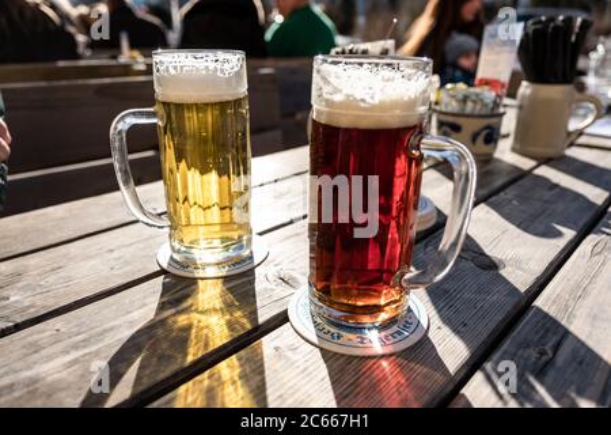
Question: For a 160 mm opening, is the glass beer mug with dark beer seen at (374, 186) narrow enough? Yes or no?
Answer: Yes

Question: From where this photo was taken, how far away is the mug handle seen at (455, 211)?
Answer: 540 mm

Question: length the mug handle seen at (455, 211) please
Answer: 103 mm

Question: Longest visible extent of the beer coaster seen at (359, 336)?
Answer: 105 mm

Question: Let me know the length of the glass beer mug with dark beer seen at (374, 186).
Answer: 202 mm

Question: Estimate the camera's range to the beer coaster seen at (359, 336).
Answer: 572 mm

